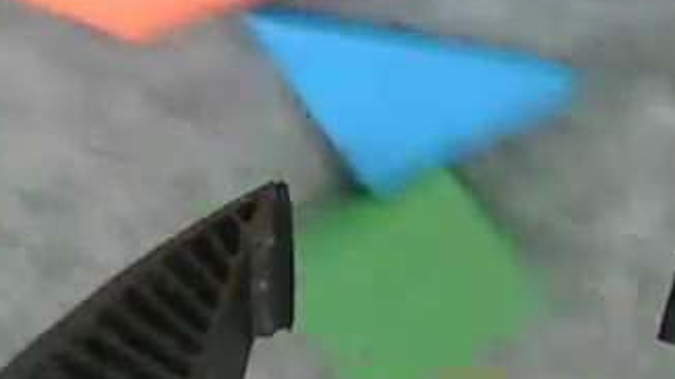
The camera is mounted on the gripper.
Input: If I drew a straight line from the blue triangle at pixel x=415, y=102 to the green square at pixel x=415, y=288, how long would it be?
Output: 3.3 centimeters
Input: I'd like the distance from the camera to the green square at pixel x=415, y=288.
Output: Depth: 15.5 centimeters.
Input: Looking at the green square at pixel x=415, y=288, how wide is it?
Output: Approximately 3.5 centimeters.
